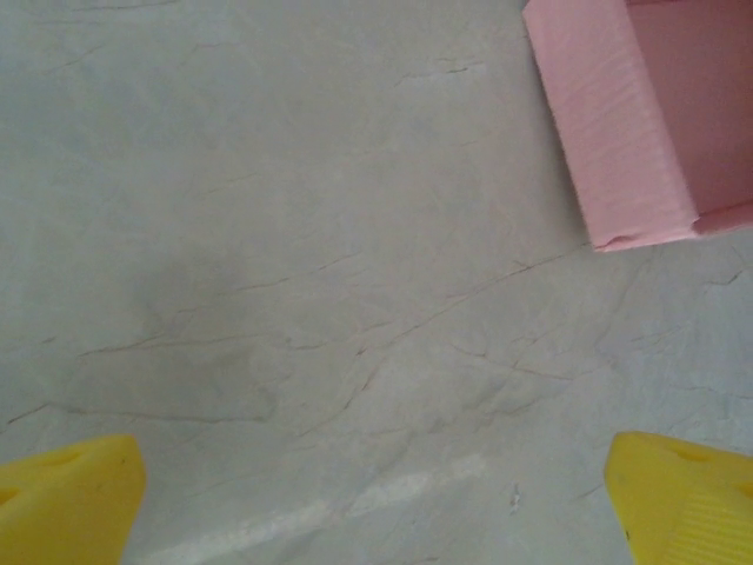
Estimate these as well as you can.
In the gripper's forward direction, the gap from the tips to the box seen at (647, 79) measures 90 millimetres.
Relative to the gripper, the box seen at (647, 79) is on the right.
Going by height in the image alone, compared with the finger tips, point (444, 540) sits lower.
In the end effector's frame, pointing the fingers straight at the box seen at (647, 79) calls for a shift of 87 millimetres to the right and 67 millimetres up.
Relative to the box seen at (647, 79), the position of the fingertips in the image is lower.
